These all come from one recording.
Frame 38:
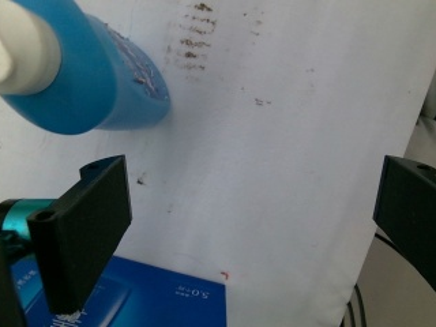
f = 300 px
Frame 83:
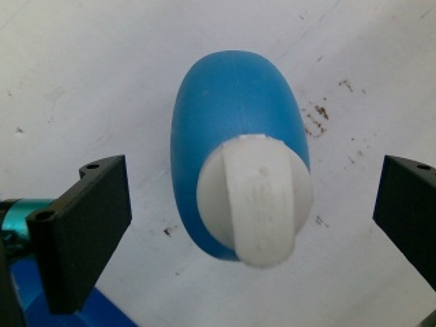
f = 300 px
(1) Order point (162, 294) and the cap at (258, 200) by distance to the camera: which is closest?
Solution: Pretty sure it's the cap at (258, 200).
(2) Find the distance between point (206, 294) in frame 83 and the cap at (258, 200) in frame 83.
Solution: Around 0.245 m.
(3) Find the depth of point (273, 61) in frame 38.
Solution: It's 0.284 m away.
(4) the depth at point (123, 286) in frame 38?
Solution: Its depth is about 0.276 m.
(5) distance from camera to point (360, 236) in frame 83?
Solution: It's roughly 0.284 m from the lens.
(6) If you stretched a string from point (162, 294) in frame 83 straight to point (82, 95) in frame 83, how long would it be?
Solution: About 0.196 m, straight-line.
